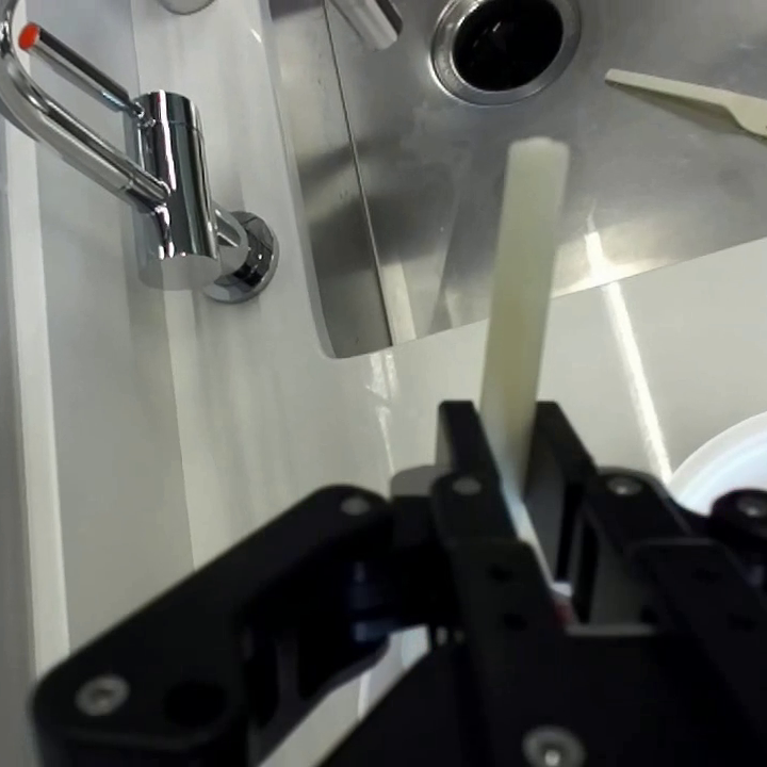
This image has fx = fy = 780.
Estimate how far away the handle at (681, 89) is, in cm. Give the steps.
Actual size ≈ 8.5 cm
Edges: (606, 74), (726, 98)
Size in the image = √((726 - 606)² + (98 - 74)²) = 122 px
Distance = focal length · actual size / size in the image = 780 · 8.5 / 122 = 54.3 cm
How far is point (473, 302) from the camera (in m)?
0.58
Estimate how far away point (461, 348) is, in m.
0.40
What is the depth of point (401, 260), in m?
0.61
